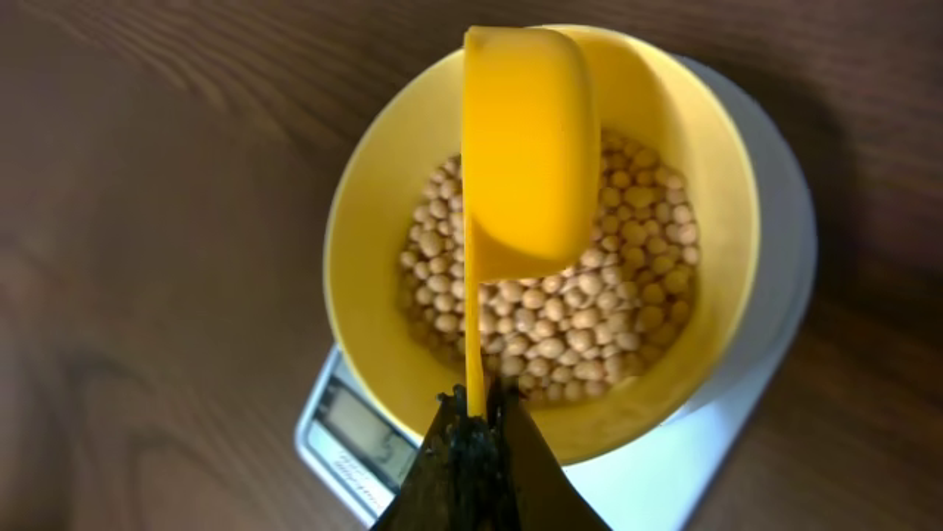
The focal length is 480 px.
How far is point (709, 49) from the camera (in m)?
0.197
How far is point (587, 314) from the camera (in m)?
0.146
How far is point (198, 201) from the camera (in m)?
0.324
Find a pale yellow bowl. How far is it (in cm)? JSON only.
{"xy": [659, 105], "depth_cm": 12.8}
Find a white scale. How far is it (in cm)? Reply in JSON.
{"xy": [643, 484], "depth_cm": 15.2}
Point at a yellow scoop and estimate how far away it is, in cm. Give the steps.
Pixel: (528, 103)
Opposite edges: (464, 221), (591, 221)
Size in pixels = 591 - 464 = 127 px
Physical size ≈ 2.9 cm
Distance = focal length × physical size / size in pixels = 480 × 2.9 / 127 = 11.0 cm
